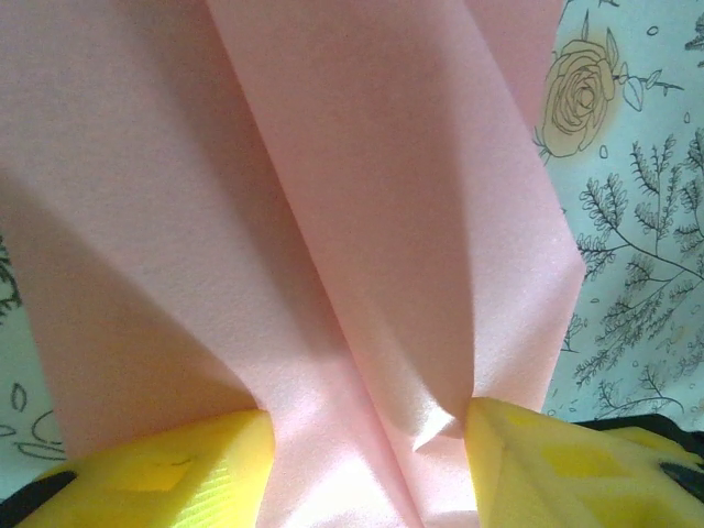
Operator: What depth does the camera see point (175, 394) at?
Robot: It's roughly 0.078 meters from the lens.
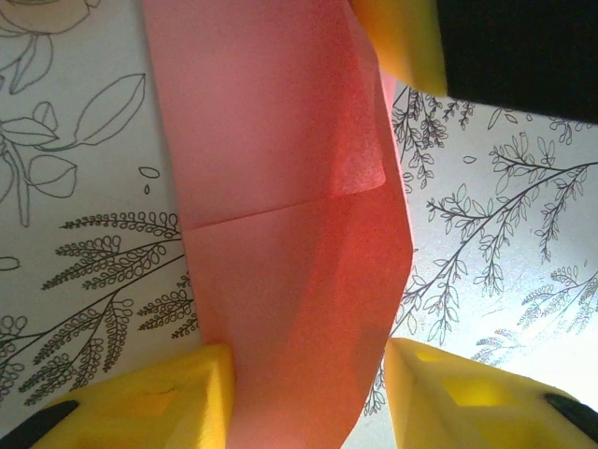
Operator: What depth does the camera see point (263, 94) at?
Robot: It's roughly 0.091 meters from the lens.
